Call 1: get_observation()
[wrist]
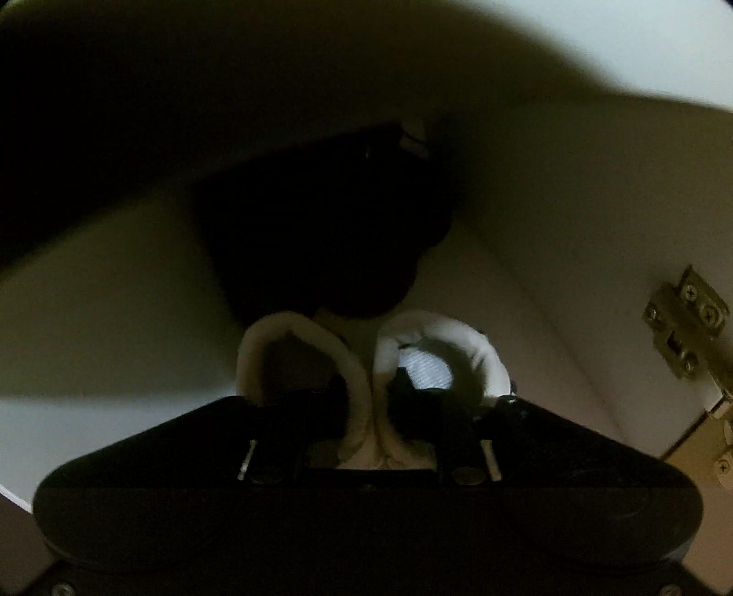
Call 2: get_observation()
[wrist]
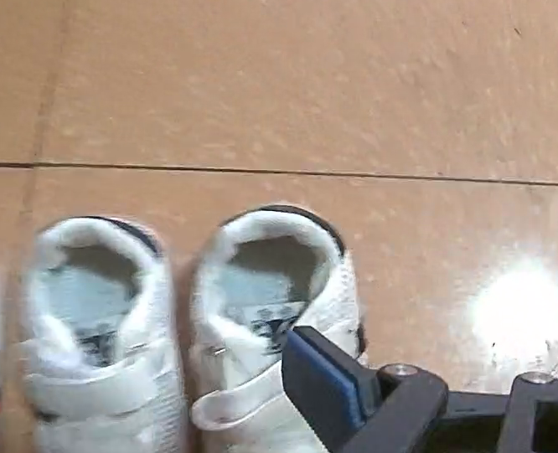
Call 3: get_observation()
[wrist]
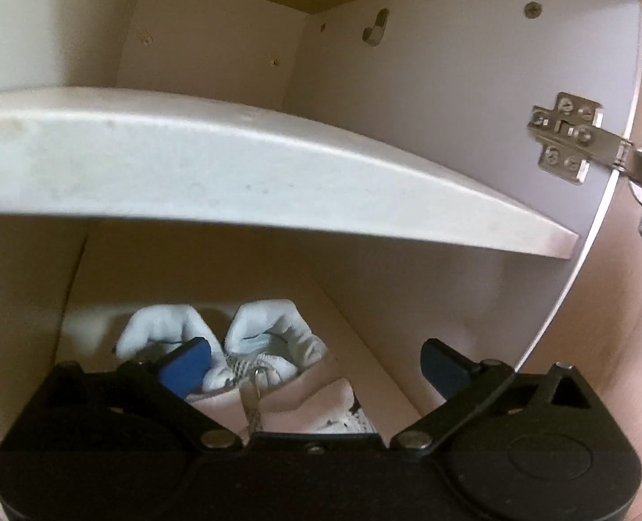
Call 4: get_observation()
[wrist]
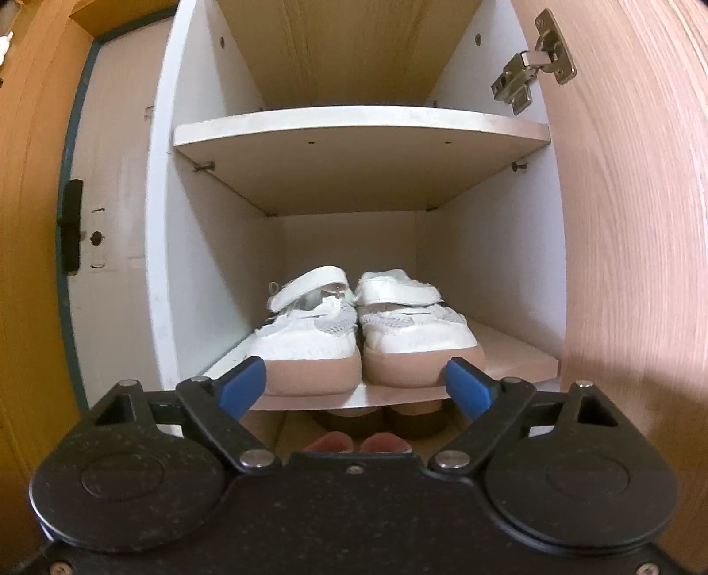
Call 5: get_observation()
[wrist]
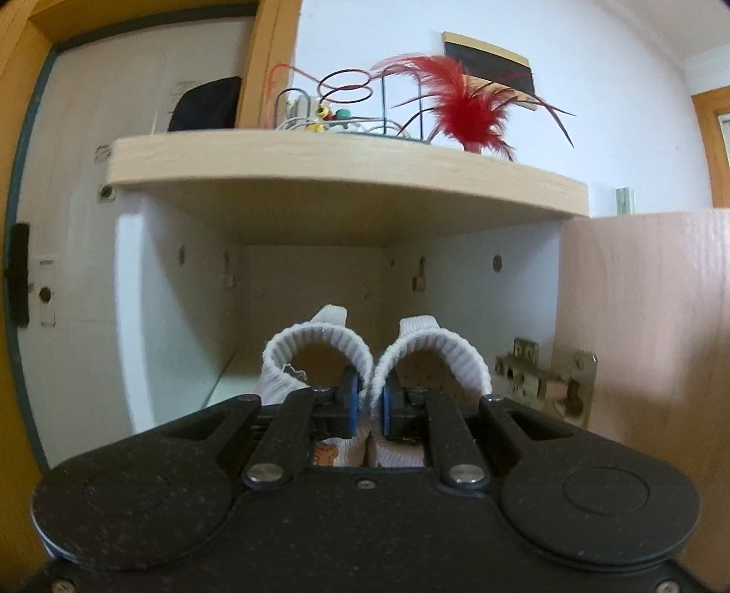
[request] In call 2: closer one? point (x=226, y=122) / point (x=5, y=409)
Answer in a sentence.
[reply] The closer one is point (x=5, y=409).
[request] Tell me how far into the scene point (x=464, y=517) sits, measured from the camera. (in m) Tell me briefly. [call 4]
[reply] Approximately 0.041 m.
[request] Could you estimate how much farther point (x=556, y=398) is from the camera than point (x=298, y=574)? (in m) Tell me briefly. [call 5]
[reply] About 0.171 m.
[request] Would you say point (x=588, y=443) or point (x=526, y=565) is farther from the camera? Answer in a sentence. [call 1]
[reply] It's point (x=588, y=443).
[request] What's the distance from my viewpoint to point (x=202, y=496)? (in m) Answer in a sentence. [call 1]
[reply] Its depth is about 0.049 m.
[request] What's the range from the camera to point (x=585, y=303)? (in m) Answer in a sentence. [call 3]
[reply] That's 0.207 m.
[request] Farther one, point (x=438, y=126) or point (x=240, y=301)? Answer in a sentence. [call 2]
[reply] Point (x=438, y=126) lies farther out.
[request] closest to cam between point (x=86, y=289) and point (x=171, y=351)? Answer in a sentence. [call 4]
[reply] Point (x=171, y=351) is in front.
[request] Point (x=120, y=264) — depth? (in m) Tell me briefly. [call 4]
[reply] 0.872 m, roughly.
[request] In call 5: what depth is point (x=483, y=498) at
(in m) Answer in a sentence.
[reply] It's 0.049 m away.
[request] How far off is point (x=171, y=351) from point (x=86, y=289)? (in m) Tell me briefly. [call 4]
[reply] Around 1.090 m.
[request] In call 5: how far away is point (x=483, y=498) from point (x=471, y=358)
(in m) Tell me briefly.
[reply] Roughly 0.070 m in a straight line.
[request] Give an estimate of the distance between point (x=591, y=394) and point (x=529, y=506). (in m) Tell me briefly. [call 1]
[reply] ~0.201 m
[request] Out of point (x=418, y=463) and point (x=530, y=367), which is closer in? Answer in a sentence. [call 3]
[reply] The closer one is point (x=418, y=463).
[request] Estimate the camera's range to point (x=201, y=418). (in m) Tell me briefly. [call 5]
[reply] Estimated at 0.075 m.
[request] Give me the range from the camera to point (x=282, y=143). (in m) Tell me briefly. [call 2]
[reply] 0.299 m from the camera.
